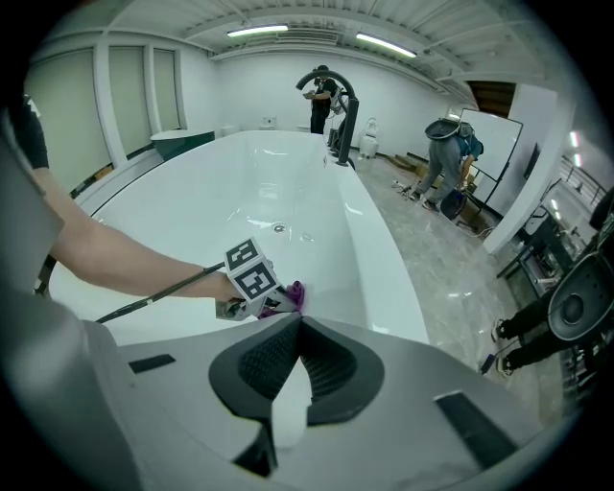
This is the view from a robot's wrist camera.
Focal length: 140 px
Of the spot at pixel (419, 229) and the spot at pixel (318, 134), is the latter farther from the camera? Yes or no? No.
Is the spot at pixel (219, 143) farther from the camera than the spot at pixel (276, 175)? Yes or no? No.
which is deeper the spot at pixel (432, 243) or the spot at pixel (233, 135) The spot at pixel (432, 243).
